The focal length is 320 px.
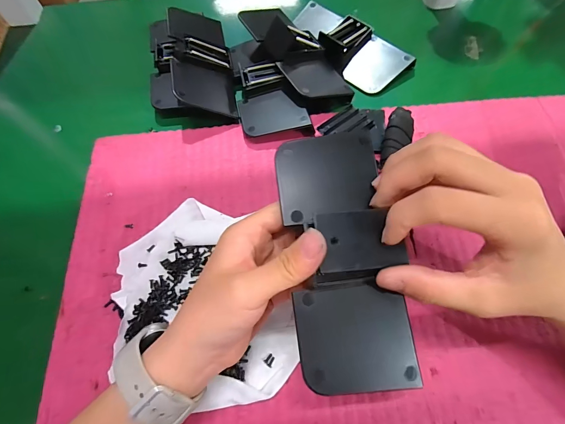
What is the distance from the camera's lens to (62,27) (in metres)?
0.472

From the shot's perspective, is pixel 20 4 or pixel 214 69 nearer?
pixel 214 69

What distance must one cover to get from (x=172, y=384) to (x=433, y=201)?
0.589 feet

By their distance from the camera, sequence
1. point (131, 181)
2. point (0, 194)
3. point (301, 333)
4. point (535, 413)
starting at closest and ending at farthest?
point (301, 333) < point (535, 413) < point (131, 181) < point (0, 194)

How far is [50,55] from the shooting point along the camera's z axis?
46.7cm

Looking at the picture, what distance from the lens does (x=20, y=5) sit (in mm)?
428

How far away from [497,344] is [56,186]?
59.3 cm

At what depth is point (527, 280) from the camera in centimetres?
16.6

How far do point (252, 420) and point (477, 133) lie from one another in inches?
13.79

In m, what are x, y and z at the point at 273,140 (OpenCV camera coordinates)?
(-0.010, -0.078, 0.343)

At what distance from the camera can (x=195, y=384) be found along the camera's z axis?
19.4 centimetres

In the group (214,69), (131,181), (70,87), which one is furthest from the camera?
(70,87)

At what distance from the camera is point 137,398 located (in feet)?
0.597

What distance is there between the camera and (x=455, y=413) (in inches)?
9.28

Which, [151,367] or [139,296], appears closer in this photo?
[151,367]

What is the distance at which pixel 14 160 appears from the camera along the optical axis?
0.429m

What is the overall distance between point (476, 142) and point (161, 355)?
354mm

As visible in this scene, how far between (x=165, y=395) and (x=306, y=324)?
0.091m

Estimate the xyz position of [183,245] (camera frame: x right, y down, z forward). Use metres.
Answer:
(-0.090, 0.030, 0.287)

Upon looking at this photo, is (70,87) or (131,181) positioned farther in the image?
(70,87)

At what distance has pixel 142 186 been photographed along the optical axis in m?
0.321

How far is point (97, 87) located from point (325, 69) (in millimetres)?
410

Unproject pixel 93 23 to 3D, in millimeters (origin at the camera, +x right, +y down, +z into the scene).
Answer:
(-306, -305, 506)
